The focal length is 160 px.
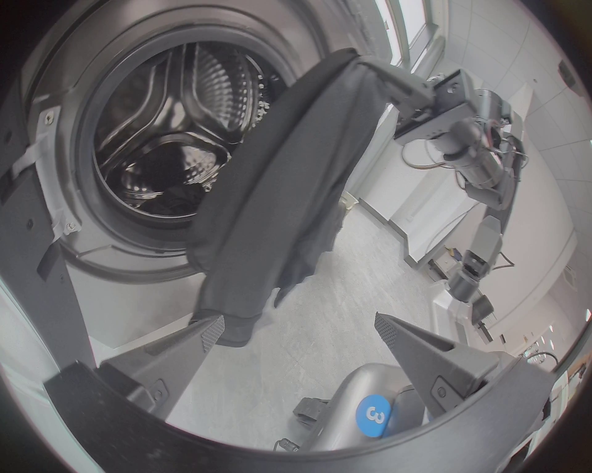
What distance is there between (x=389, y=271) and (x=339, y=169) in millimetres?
1410

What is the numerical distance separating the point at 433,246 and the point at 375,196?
1016 millimetres

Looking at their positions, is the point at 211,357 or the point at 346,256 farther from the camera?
the point at 346,256

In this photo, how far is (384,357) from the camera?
23.04 inches

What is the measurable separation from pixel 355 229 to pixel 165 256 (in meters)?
1.54

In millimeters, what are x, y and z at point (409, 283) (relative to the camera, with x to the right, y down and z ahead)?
(1069, 440, 1275)

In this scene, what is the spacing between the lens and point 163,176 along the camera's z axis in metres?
0.38

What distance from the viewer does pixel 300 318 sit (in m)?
0.59

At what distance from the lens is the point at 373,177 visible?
2008mm

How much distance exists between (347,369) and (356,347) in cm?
11.6

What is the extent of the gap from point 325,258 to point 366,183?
164.5cm

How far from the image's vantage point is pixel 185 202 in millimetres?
314

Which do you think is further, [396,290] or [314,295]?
[396,290]

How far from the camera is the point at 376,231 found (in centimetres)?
185.3

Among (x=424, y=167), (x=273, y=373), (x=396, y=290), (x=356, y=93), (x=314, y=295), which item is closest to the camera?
(x=356, y=93)

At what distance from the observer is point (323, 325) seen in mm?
609

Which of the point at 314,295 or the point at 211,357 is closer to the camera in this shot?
the point at 211,357

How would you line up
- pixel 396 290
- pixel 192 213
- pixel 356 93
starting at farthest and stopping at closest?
pixel 396 290 > pixel 192 213 > pixel 356 93

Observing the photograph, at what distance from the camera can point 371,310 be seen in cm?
79.3

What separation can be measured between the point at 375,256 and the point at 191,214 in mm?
1389

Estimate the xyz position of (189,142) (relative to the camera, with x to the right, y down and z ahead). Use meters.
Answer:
(-0.293, -0.261, 0.355)

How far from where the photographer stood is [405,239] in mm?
2140

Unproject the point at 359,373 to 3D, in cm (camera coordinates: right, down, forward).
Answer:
(16.0, 34.5, 31.0)
